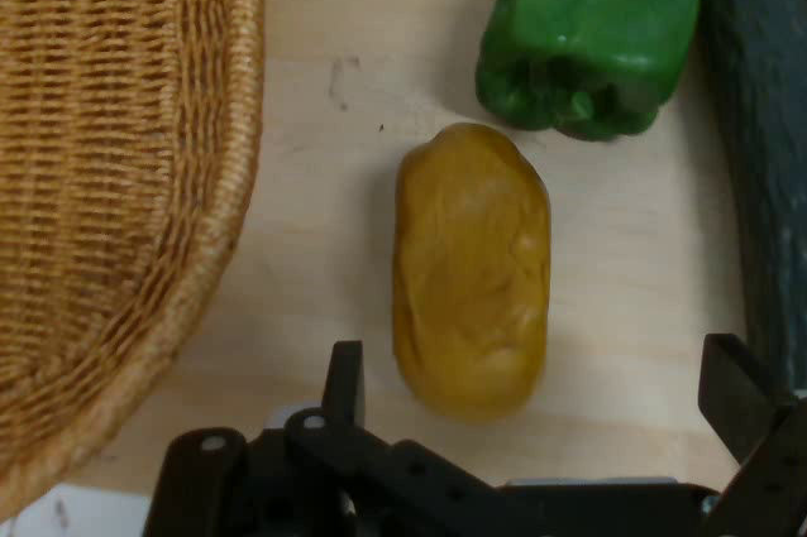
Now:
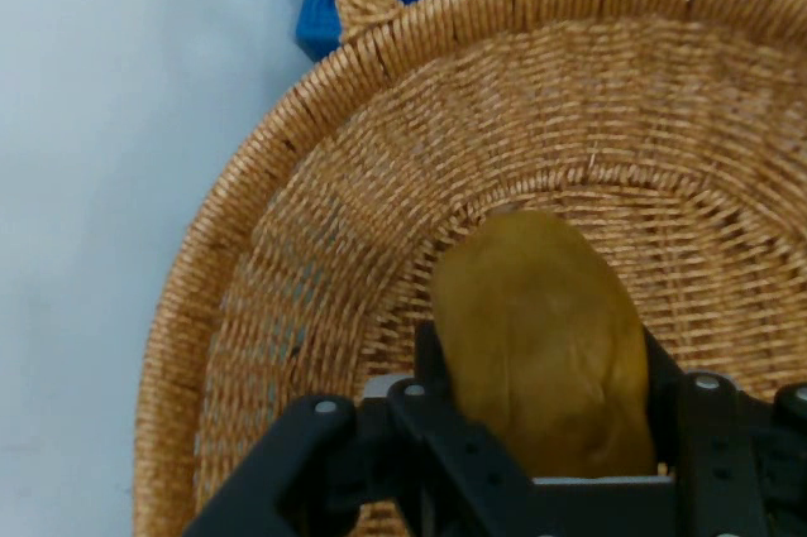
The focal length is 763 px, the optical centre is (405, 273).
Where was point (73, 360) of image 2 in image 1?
out of view
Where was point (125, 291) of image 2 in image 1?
out of view
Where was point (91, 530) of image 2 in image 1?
out of view
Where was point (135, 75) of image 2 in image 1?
out of view
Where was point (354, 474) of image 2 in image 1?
moved
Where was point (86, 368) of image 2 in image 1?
out of view
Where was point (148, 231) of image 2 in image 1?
out of view
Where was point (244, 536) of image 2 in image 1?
on the gripper
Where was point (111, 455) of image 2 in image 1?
out of view
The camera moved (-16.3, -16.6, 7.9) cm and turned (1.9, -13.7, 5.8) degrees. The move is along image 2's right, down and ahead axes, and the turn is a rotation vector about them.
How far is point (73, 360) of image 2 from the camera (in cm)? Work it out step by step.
In image 1: out of view, so can't triangulate
Depth by eye ≈ 31.4 cm
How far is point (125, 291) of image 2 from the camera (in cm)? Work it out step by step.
In image 1: out of view, so can't triangulate
Depth by eye ≈ 32.9 cm
